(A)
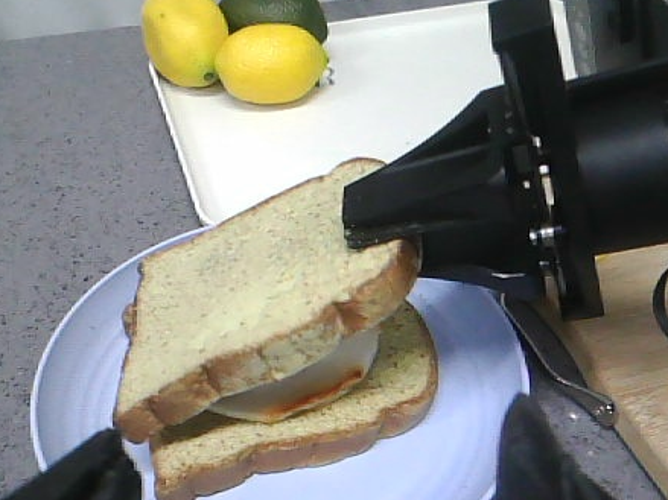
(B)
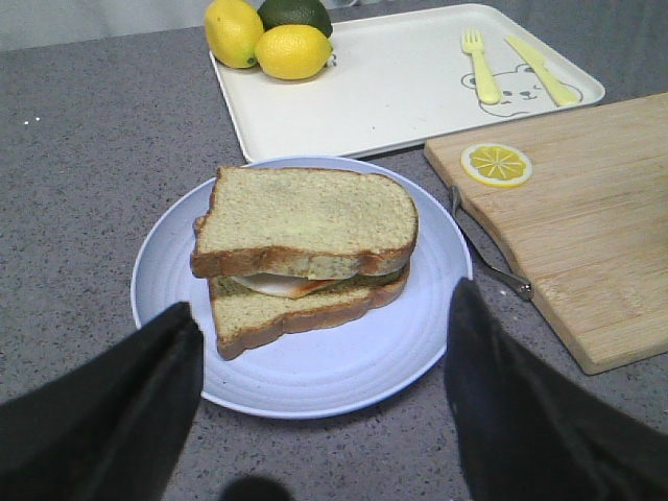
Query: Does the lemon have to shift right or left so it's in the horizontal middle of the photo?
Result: right
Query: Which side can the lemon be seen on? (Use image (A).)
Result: left
